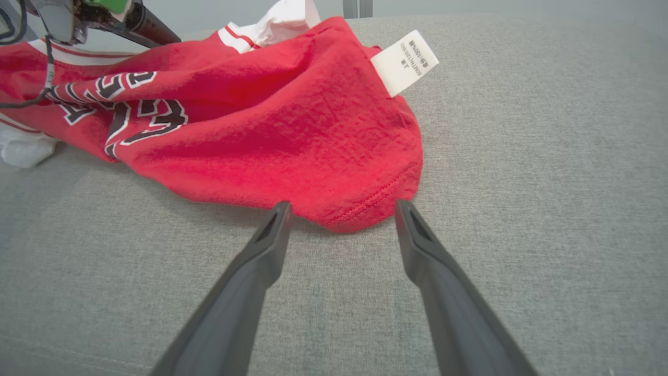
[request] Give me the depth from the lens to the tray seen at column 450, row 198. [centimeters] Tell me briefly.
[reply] The camera can't see the tray from here.
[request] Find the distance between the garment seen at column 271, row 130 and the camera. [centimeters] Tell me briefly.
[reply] Its depth is about 15.4 centimetres.
